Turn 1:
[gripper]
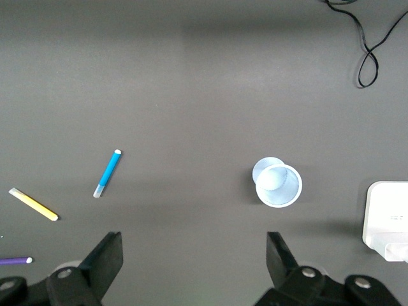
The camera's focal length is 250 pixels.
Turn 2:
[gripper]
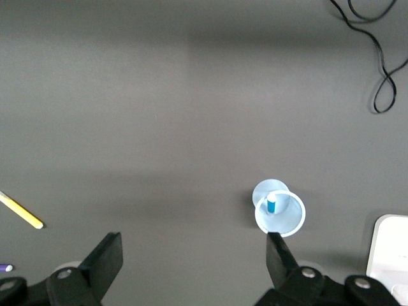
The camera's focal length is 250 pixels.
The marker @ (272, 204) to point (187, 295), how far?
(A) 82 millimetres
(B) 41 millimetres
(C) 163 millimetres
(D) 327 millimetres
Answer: (D) 327 millimetres
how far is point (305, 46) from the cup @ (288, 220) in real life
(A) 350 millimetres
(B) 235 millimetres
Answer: (A) 350 millimetres
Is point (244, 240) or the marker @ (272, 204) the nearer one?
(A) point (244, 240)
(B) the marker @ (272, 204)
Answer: (B) the marker @ (272, 204)
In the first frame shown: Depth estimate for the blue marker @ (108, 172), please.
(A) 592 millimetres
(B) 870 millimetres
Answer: (A) 592 millimetres
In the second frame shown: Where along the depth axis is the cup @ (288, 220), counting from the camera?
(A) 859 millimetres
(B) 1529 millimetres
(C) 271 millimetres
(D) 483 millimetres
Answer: (D) 483 millimetres
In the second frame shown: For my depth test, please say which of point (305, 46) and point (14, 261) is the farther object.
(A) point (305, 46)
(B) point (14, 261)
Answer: (B) point (14, 261)
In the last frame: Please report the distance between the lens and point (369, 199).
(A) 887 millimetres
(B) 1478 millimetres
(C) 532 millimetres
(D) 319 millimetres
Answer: (C) 532 millimetres
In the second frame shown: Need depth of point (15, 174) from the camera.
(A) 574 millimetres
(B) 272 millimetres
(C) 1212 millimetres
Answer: (A) 574 millimetres
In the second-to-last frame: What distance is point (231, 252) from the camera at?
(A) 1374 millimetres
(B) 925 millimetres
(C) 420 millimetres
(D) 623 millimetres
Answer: (D) 623 millimetres
